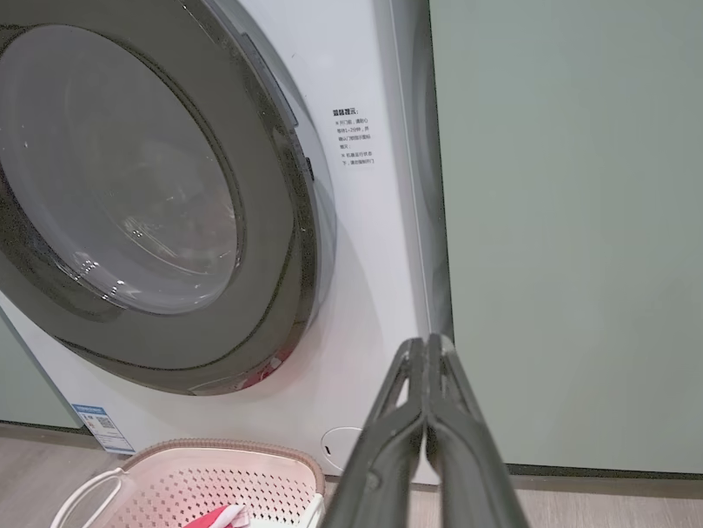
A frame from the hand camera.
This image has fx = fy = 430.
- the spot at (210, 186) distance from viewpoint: 47.0 centimetres
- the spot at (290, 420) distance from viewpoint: 60.1 centimetres
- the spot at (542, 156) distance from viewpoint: 34.3 centimetres
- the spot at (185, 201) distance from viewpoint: 49.7 centimetres
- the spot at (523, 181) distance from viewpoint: 35.8 centimetres
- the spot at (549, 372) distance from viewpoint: 44.4 centimetres
